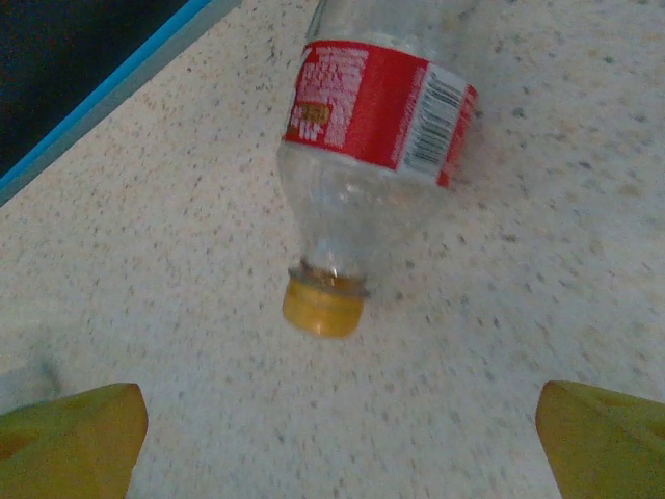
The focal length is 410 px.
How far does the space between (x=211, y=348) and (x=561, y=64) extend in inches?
8.17

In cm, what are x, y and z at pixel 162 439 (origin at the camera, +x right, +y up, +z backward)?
(-10.4, -11.3, -24.5)

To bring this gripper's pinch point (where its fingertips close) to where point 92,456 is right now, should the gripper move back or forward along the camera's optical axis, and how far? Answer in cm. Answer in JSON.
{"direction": "back", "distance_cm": 1.8}

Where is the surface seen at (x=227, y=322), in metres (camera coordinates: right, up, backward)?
(-0.058, -0.037, -0.219)

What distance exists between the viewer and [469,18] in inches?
6.20

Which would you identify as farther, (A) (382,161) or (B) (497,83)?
(B) (497,83)

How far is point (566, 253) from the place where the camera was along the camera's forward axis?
144mm

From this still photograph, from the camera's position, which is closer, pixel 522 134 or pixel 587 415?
pixel 587 415

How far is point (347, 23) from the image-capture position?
0.115 m

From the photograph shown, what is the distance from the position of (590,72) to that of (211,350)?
21.3 cm

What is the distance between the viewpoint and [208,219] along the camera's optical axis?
223 millimetres

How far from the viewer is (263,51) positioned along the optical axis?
0.667ft

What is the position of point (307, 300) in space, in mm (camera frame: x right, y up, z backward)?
(-10, -17, -144)

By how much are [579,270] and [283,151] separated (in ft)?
0.365

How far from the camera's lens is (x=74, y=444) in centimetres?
6.9

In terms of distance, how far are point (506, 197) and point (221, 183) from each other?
0.466 ft

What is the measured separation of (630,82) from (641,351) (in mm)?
90

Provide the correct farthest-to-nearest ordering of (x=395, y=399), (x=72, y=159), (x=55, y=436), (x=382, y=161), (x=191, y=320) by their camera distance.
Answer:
(x=72, y=159), (x=191, y=320), (x=395, y=399), (x=382, y=161), (x=55, y=436)

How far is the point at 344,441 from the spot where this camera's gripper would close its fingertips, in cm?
10.8

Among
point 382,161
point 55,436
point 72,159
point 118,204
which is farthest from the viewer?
point 72,159

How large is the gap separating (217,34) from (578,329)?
22.1 cm

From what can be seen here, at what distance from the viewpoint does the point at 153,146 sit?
0.794 ft

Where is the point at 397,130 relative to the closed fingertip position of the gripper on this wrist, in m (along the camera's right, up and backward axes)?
(0.016, 0.069, -0.021)

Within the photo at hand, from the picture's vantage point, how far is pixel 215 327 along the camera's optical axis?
223mm

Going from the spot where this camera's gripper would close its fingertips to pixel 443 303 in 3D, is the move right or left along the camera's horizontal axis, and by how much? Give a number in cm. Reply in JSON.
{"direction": "right", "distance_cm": 4.3}

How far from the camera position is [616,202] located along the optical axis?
13.7 cm

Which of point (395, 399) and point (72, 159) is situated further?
point (72, 159)
